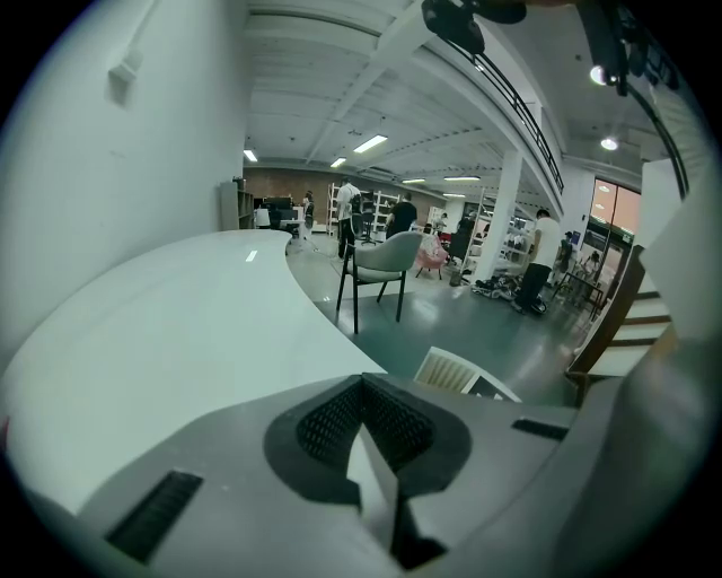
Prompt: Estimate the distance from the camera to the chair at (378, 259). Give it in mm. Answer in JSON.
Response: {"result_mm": 1033}

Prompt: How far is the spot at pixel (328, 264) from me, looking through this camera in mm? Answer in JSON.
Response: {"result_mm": 3143}

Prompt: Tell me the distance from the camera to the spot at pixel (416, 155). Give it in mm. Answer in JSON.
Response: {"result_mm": 3649}

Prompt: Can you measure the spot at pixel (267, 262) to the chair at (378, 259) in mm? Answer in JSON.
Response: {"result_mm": 777}

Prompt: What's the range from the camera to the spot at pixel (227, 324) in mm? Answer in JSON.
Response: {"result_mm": 156}

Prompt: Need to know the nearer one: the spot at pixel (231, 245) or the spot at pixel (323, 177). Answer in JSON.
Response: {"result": "spot at pixel (231, 245)"}

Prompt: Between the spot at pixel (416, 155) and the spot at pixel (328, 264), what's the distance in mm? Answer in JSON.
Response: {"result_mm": 3725}

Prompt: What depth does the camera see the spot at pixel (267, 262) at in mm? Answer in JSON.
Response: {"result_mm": 333}

